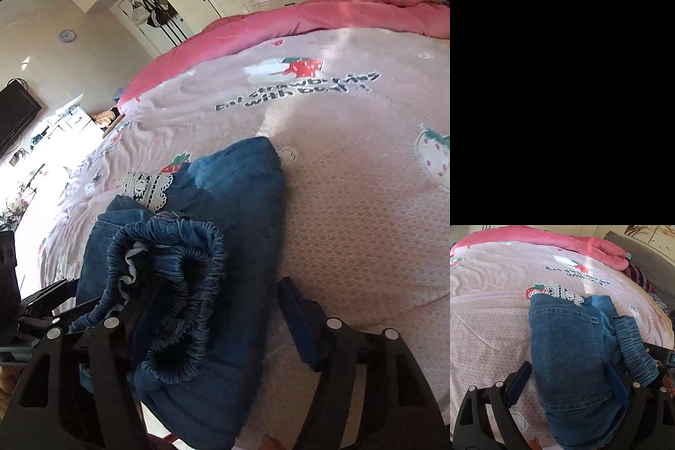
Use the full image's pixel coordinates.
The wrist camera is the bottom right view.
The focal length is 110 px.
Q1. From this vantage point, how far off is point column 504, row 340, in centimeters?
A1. Roughly 12.4 cm.

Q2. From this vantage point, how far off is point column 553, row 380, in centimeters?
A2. Roughly 8.9 cm.

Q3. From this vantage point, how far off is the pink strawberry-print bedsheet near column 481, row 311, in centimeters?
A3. Roughly 13.5 cm.

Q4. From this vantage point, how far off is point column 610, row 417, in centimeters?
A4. Roughly 8.2 cm.

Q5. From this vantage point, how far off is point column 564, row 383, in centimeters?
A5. Roughly 8.9 cm.

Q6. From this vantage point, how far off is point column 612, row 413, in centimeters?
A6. Roughly 8.3 cm.

